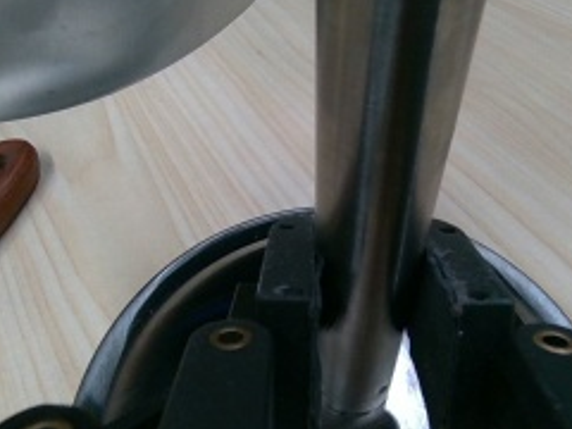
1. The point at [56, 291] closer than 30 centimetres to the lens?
Yes.
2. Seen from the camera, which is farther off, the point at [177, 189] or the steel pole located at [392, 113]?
The point at [177, 189] is further away.
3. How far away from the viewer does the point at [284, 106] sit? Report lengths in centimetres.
Depth: 23.4 centimetres.
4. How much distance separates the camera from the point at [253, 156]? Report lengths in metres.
Somewhere near 0.212 metres.
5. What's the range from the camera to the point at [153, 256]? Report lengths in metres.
It's about 0.180 metres away.
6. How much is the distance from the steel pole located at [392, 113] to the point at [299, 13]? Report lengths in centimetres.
Looks like 25.1 centimetres.
